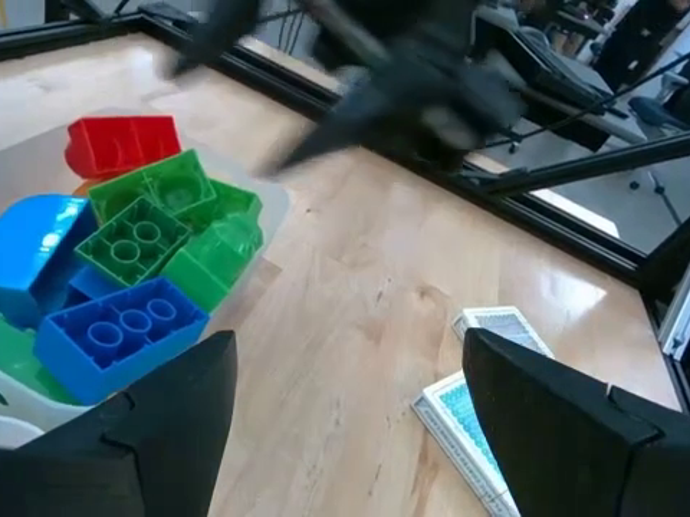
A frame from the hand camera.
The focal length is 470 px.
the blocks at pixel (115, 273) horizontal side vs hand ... left
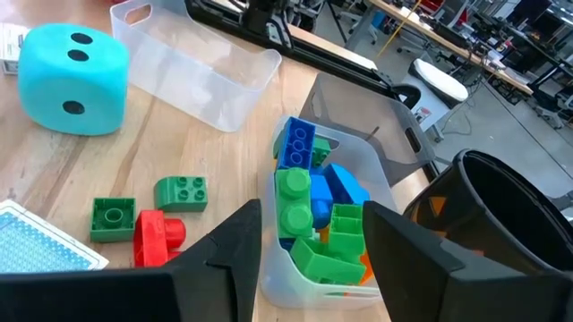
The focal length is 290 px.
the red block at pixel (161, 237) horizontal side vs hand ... left
